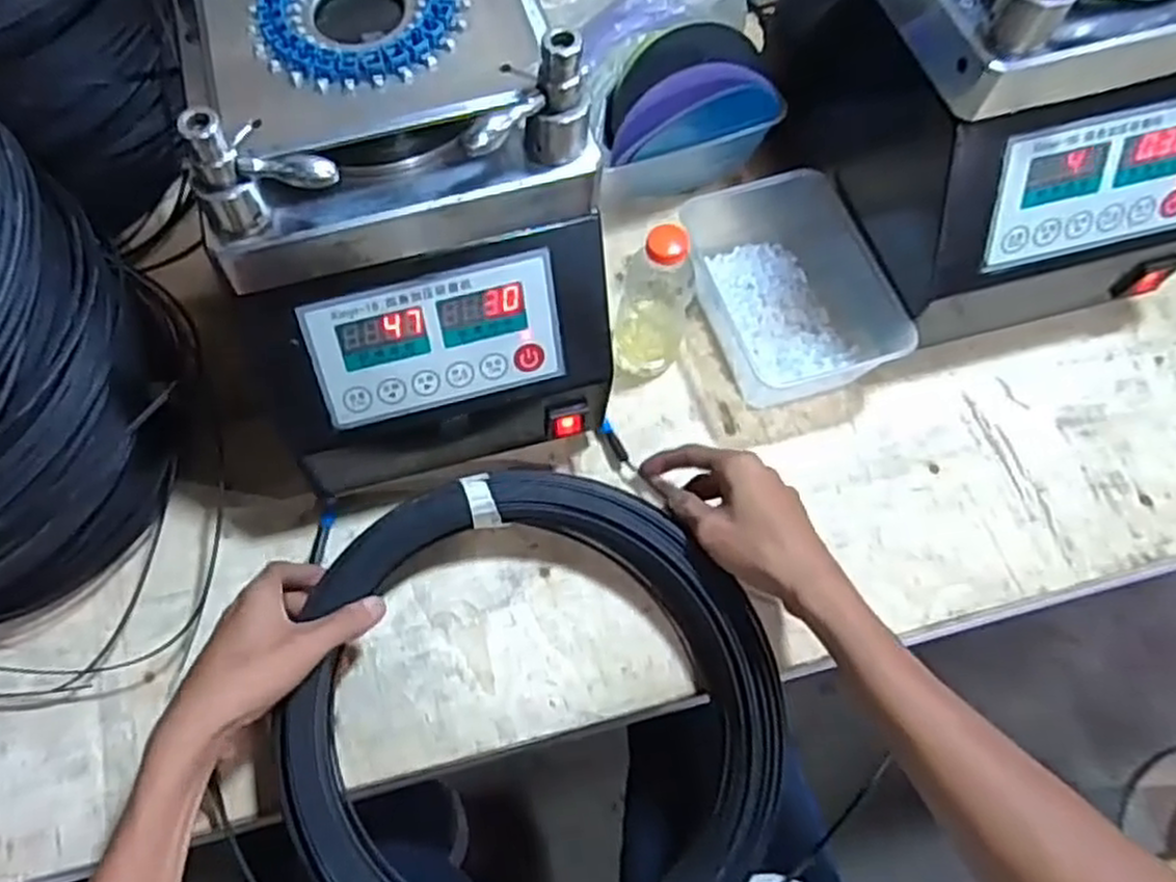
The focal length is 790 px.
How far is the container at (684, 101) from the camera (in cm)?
64.3
